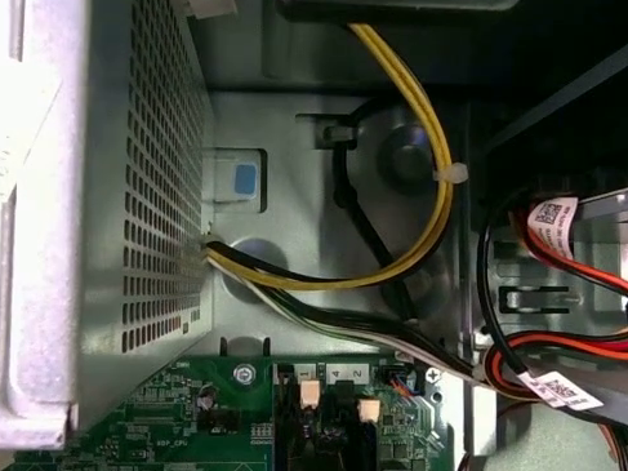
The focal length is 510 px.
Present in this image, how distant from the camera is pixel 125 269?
74 mm

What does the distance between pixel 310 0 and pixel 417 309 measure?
16.6 cm

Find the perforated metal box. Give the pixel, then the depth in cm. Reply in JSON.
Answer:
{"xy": [130, 201], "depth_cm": 7.8}

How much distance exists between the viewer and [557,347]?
160 mm

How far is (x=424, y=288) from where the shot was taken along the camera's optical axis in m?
0.213

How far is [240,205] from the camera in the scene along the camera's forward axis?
0.692ft

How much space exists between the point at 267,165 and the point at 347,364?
0.087m

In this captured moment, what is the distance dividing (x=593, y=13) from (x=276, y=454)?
0.175 metres

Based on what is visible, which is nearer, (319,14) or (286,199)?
(319,14)

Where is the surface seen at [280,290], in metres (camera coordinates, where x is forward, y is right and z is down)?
(0.187, -0.012, 0.020)

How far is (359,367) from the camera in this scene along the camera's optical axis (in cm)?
19.7

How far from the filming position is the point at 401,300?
0.209m

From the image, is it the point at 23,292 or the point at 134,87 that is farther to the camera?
the point at 134,87

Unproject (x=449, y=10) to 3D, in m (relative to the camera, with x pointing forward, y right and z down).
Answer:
(0.065, 0.017, -0.027)

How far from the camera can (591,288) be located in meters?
0.215

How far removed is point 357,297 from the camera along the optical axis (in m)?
0.210

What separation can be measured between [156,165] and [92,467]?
0.466ft

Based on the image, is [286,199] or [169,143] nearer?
[169,143]
